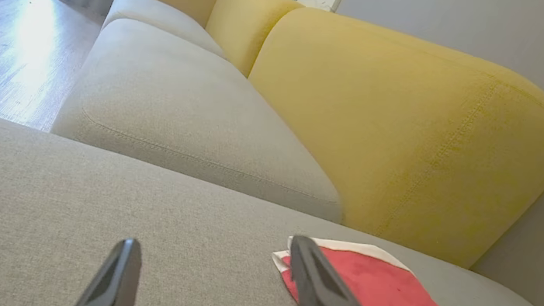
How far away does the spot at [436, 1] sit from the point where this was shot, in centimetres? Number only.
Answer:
138.1
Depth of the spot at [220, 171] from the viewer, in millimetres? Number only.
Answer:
648
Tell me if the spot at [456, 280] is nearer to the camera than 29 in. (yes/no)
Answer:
Yes
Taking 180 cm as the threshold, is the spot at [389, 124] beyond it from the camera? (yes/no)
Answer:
No
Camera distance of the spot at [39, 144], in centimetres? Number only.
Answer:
35.6
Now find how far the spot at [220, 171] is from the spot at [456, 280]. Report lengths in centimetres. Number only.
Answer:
39.5
